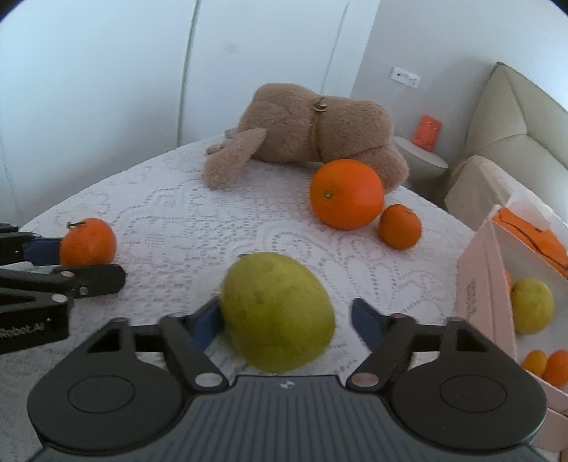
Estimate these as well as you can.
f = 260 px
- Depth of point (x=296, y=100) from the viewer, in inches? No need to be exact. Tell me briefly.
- About 11 inches from the camera.
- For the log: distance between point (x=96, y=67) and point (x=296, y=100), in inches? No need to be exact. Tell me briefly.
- I get 14 inches.
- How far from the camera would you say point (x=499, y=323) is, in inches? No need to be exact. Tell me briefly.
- 5 inches, roughly.
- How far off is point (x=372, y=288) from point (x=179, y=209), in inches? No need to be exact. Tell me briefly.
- Around 7 inches, point to point.
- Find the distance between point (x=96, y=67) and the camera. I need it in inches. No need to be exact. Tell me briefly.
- It's roughly 12 inches from the lens.
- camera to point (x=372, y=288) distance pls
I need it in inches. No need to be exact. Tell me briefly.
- I'd say 8 inches.
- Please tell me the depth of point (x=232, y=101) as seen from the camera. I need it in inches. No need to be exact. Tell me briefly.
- 26 inches or so.
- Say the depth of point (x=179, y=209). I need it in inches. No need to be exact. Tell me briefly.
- Depth: 9 inches.
